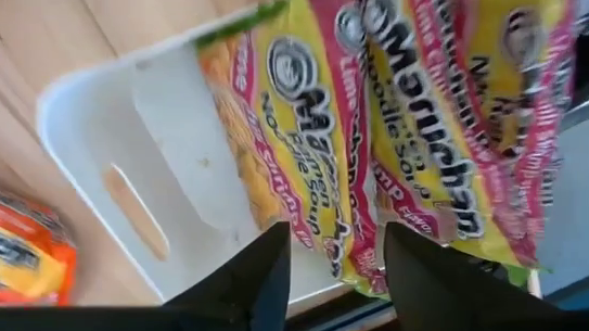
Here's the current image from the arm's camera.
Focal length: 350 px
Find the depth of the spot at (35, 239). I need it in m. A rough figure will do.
Roughly 0.21 meters from the viewpoint.
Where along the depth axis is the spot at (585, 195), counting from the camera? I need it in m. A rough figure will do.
That's 1.31 meters.
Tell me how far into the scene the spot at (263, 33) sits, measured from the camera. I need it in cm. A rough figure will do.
Estimated at 12 centimeters.
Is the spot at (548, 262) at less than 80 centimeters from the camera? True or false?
false
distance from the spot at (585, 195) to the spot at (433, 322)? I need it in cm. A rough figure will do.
The distance is about 166 centimeters.
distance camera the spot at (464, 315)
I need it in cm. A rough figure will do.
About 6 centimeters.
